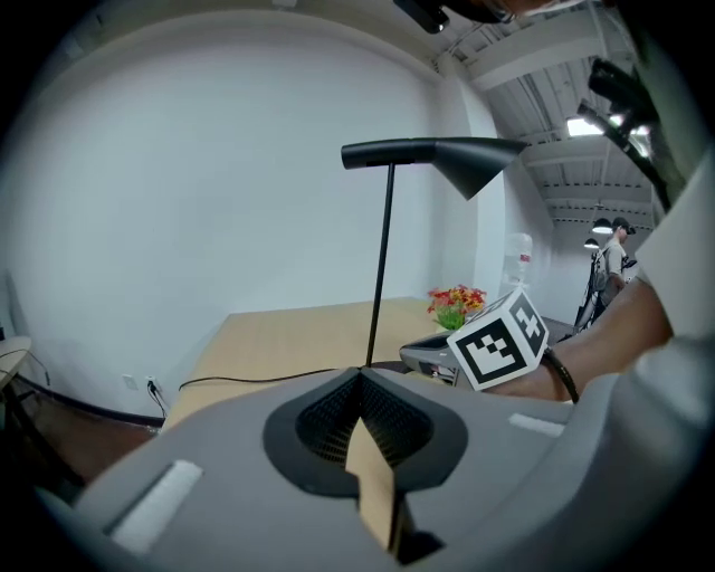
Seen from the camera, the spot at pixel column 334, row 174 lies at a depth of 28 in.
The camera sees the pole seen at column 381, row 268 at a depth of 11 in.
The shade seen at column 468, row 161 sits 7 in from the camera.
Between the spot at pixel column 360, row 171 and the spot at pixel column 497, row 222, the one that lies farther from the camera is the spot at pixel column 497, row 222.
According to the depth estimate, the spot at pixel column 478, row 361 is 5 in from the camera.
